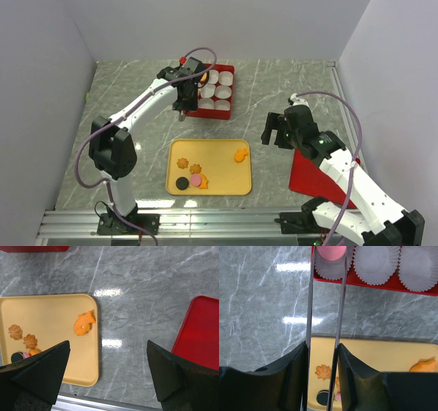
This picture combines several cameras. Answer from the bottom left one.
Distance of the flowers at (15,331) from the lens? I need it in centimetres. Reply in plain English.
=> Measured from the camera, the flowers at (15,331) is 36.8 centimetres away.
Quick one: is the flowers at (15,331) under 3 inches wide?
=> yes
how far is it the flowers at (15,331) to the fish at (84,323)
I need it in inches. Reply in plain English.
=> The real-world distance between the flowers at (15,331) and the fish at (84,323) is approximately 8.5 inches.
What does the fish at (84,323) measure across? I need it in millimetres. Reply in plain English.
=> A gripper closing on the fish at (84,323) needs an opening of about 54 millimetres.
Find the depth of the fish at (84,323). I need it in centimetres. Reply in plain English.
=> The fish at (84,323) sits 30.0 centimetres from the camera.
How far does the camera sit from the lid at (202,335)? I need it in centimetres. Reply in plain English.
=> The lid at (202,335) appears at a camera distance of 25.5 centimetres.
